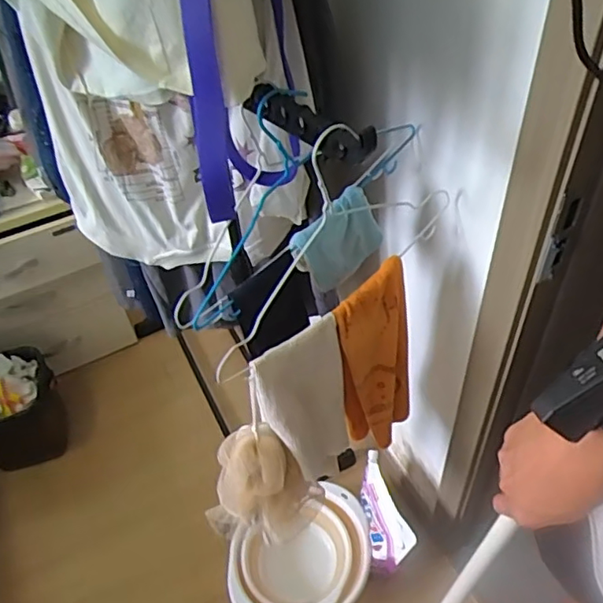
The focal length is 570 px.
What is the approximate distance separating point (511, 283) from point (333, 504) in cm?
78.7

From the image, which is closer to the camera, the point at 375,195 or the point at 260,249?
the point at 375,195

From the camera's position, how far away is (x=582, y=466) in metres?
0.376

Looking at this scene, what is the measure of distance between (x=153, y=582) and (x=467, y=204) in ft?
3.546

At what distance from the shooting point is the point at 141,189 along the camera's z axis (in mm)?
877

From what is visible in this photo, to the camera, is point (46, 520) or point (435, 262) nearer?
point (435, 262)

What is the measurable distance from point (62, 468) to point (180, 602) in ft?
1.519

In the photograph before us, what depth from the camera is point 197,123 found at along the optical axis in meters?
0.617

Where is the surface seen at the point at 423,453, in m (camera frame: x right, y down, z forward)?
(0.255, 0.317, 1.181)

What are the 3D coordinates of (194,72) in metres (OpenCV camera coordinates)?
(-0.107, -0.230, 0.581)

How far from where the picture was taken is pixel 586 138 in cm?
54.5

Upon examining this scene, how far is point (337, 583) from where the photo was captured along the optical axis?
3.911 feet

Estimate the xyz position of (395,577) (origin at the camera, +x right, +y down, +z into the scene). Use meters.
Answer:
(0.206, 0.602, 1.229)

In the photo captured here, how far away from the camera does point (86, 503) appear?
1407 mm

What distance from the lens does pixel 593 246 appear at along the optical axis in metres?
0.670

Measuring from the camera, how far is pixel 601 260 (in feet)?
2.269

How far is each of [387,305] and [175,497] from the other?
938 mm

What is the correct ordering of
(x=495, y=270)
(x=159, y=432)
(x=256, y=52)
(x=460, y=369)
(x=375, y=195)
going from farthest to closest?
(x=159, y=432), (x=460, y=369), (x=375, y=195), (x=495, y=270), (x=256, y=52)

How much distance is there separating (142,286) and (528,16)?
88.4 cm

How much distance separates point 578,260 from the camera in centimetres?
68.0

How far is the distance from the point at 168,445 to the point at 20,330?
501 millimetres

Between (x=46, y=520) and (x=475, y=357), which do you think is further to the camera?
(x=46, y=520)

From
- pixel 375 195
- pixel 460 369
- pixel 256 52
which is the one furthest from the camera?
pixel 460 369
